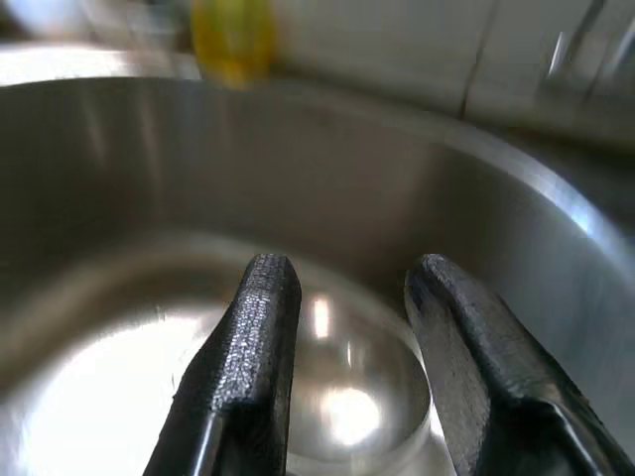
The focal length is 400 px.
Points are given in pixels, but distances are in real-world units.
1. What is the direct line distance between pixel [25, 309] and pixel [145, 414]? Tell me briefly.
About 14.9 centimetres apart.
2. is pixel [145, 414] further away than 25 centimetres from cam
yes
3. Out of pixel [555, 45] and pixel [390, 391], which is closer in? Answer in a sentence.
Pixel [555, 45] is closest.
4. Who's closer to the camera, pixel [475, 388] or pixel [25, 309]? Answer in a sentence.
That's pixel [475, 388].
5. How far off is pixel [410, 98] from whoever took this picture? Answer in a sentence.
It's about 36.0 centimetres away.
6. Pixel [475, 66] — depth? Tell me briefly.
32.8 centimetres or so.
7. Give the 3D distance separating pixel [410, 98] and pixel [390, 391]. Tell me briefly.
~25.8 centimetres
